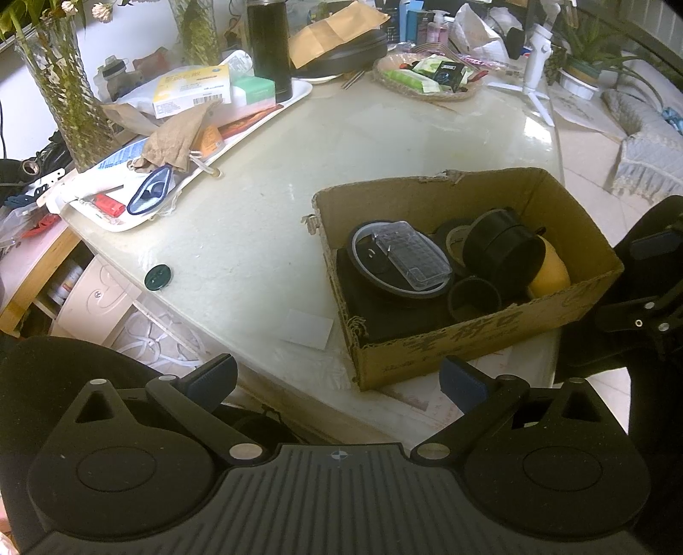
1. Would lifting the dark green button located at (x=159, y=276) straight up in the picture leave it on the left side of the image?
yes
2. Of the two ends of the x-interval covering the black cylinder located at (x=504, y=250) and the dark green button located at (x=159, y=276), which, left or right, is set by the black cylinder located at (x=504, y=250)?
right
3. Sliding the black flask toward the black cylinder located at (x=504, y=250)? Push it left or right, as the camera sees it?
right
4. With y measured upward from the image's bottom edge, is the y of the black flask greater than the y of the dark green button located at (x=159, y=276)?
yes
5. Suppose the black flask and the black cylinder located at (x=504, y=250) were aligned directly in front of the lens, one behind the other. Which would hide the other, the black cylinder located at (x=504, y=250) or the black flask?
the black cylinder
